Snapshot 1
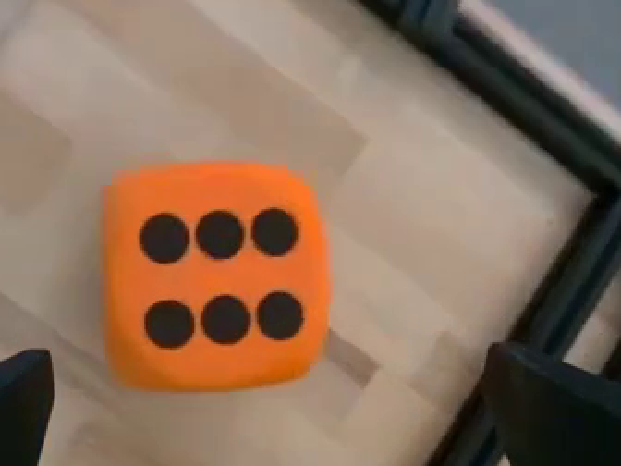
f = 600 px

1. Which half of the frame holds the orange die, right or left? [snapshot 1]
left
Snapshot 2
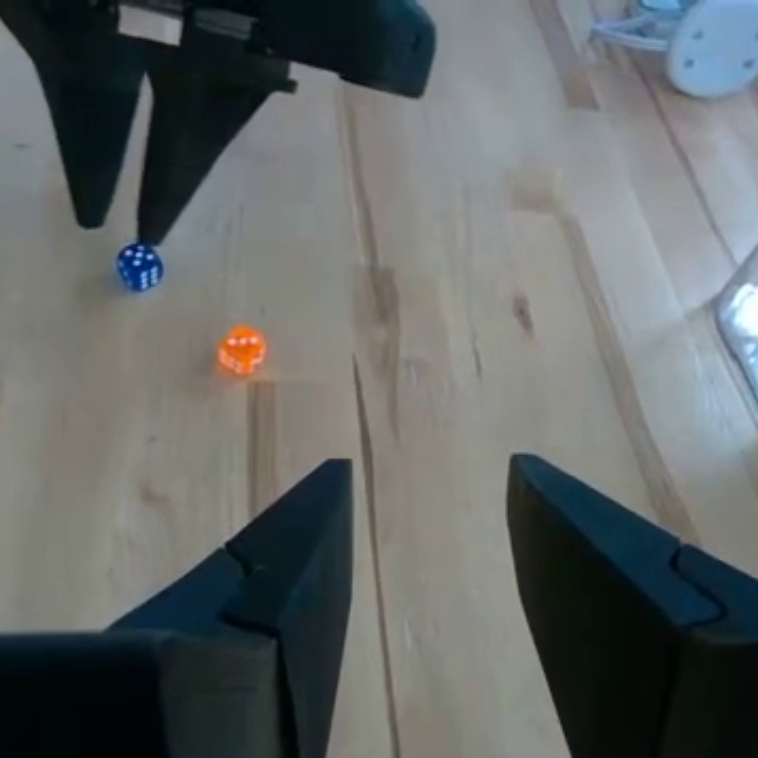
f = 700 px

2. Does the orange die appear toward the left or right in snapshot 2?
left
